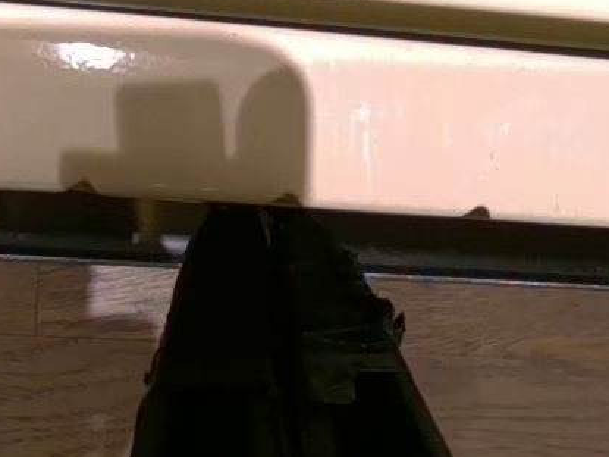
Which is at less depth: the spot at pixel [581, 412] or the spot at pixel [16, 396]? spot at pixel [16, 396]
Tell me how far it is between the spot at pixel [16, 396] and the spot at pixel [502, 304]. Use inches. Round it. 11
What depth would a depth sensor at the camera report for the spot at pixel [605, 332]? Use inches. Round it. 23
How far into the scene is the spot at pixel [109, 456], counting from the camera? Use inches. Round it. 20
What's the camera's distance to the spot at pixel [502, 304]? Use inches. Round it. 22
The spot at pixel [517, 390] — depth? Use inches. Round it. 22
